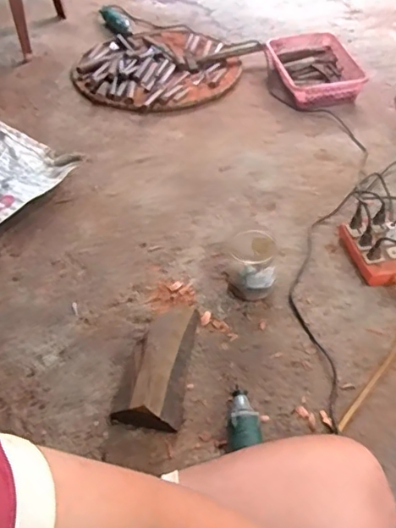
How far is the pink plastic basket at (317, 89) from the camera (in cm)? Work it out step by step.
Endpoints: (271, 70), (362, 70)
Physical size ~ 26.8 cm
Size in pixels = 362 - 271 = 91 px
Focal length ~ 530 px
Distance from the camera = focal length * physical size / size in pixels = 530 * 26.8 / 91 = 156.1 cm
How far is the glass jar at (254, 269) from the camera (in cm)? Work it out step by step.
Endpoints: (251, 229), (251, 301)
Physical size ~ 14.1 cm
Size in pixels = 301 - 229 = 72 px
Distance from the camera = focal length * physical size / size in pixels = 530 * 14.1 / 72 = 103.8 cm
